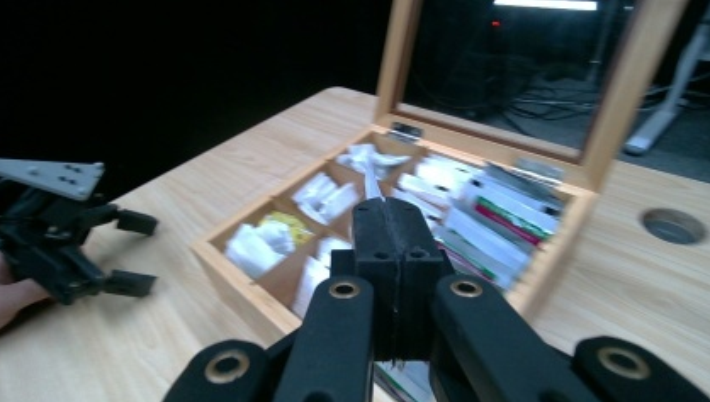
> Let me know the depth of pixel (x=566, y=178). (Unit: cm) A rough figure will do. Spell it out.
thirty centimetres
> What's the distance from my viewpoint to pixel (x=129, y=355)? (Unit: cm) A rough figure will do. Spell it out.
thirty-one centimetres
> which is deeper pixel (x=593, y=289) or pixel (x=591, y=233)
pixel (x=591, y=233)
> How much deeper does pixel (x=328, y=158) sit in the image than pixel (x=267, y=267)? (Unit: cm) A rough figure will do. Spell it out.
nine centimetres
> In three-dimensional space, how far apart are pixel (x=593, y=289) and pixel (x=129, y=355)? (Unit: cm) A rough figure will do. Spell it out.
thirty-nine centimetres
